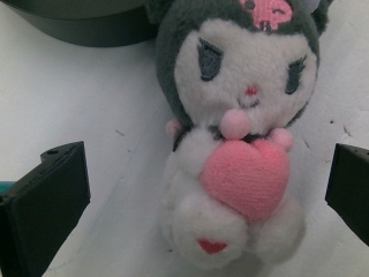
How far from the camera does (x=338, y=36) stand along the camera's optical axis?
5.05 inches

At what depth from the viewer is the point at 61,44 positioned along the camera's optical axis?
138mm

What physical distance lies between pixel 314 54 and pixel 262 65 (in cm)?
2.1

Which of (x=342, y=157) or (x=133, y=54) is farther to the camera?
(x=133, y=54)

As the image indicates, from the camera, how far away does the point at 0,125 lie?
0.449 ft

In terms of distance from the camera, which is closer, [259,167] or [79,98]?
[259,167]

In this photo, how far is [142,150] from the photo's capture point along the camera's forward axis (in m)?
0.130

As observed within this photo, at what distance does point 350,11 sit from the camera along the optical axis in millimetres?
129

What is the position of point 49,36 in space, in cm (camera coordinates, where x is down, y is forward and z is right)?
(-5.7, 13.8, -7.5)

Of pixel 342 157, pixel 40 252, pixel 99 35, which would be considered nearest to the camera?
pixel 40 252

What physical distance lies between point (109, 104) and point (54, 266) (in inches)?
3.51

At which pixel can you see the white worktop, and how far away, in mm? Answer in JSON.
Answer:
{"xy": [24, 97], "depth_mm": 137}

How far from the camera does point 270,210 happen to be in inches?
2.98

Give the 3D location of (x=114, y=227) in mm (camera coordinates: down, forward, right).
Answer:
(46, 128, -36)

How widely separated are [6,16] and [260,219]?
0.560 feet

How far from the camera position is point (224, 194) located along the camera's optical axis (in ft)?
0.240

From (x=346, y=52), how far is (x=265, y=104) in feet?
0.266

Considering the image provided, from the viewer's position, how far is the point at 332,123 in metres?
0.125
